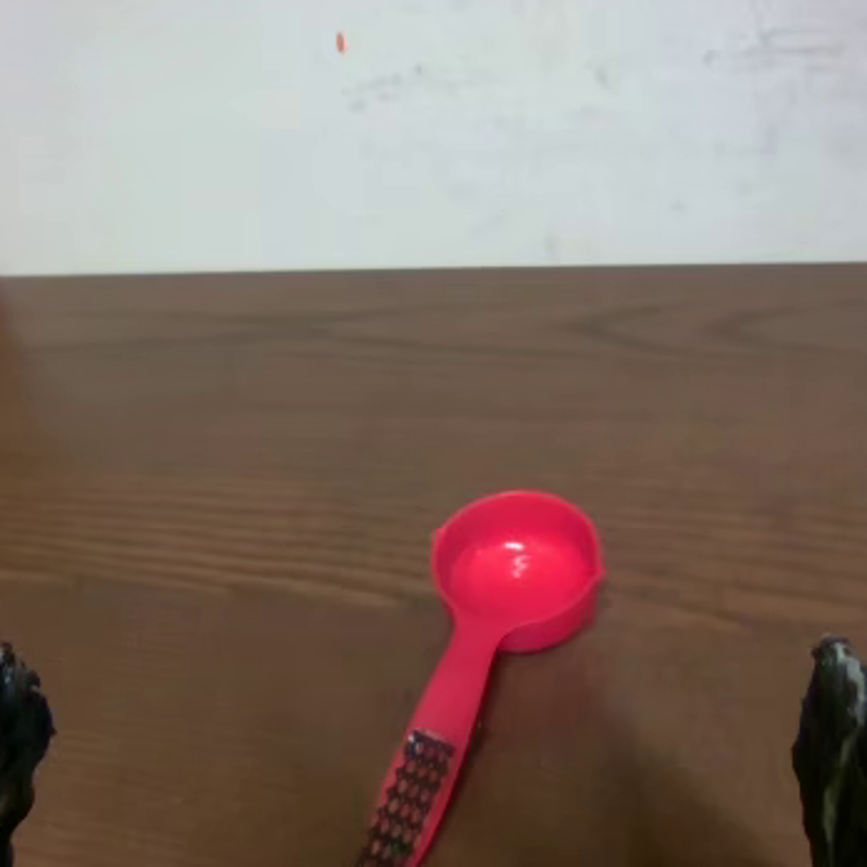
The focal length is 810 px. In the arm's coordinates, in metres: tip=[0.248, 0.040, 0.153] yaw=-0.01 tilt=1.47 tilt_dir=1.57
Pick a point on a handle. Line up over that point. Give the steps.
Handle: at (417, 783)
Where the gripper would land: below the image
Gap right in the image ~ -0.017 m
Gap up in the image ~ 0.088 m
Image right, in the arm's axes = (cos(yaw), sin(yaw)) = (cos(-0.01), sin(-0.01)) = (1.000, -0.010)
Image up, in the arm's axes = (-sin(yaw), cos(yaw)) = (0.010, 1.000)
Move = gap right * image right + gap up * image up = -0.017 * (1.000, -0.010) + 0.088 * (0.010, 1.000) = (-0.016, 0.088) m
New position = tip + move = (0.248, 0.040) + (-0.016, 0.088) = (0.232, 0.128) m
Distance to move = sqrt((-0.016)**2 + 0.088**2) = 0.089 m
Lined up before moving (within 0.02 m)? 0.089 >= 0.02, so no
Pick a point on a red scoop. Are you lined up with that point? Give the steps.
Red scoop: at (516, 566)
Where the gripper would land: below the image
Gap right in the image ~ 0.022 m
Gap up in the image ~ 0.182 m
Image right, in the arm's axes = (cos(yaw), sin(yaw)) = (cos(-0.01), sin(-0.01)) = (1.000, -0.010)
Image up, in the arm's axes = (-sin(yaw), cos(yaw)) = (0.010, 1.000)
Move = gap right * image right + gap up * image up = 0.022 * (1.000, -0.010) + 0.182 * (0.010, 1.000) = (0.024, 0.182) m
New position = tip + move = (0.248, 0.040) + (0.024, 0.182) = (0.272, 0.222) m
Distance to move = sqrt(0.024**2 + 0.182**2) = 0.184 m
Lined up (within 0.02 m)? 0.184 >= 0.02, so no
